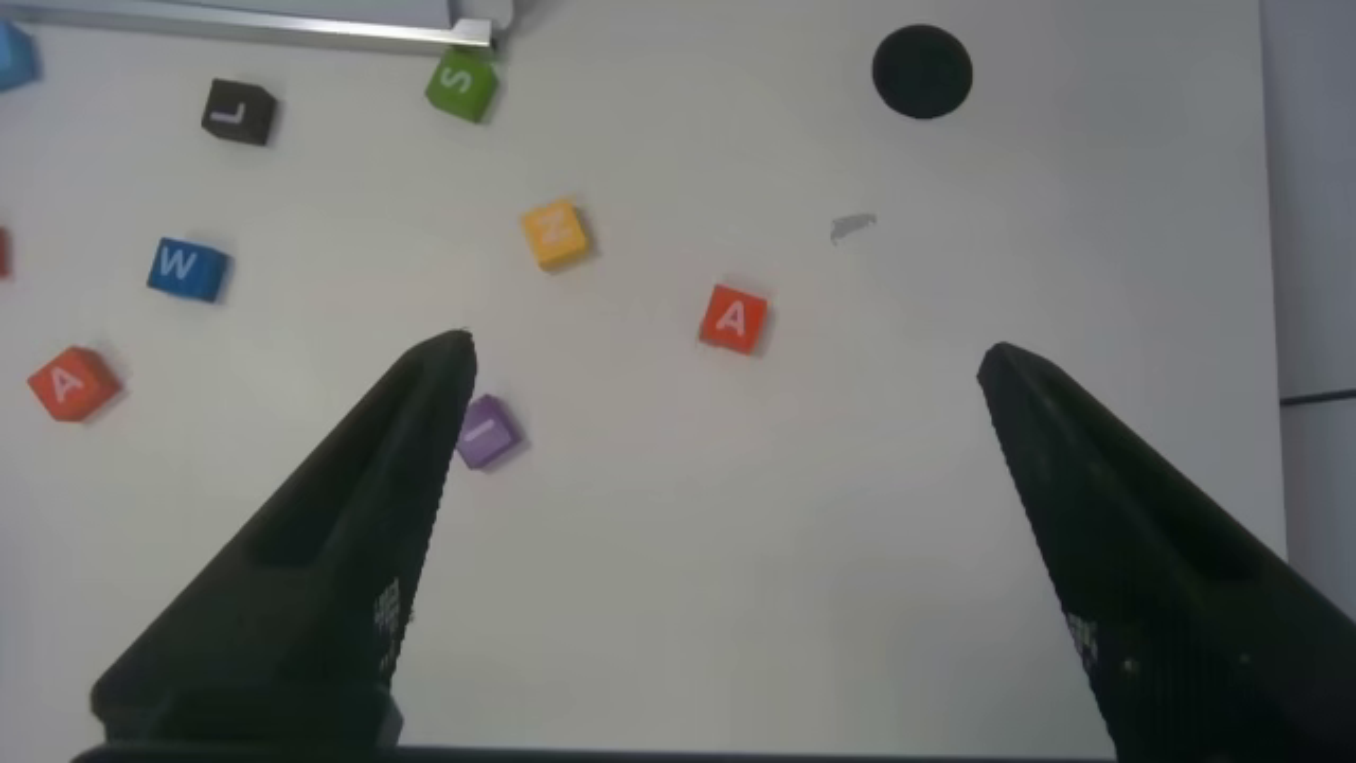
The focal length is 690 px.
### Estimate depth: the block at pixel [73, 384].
36.6 centimetres

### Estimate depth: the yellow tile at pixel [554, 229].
37.3 centimetres

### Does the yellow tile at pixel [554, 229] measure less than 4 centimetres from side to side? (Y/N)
Y

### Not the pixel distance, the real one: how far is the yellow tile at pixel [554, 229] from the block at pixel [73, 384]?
27.1 centimetres

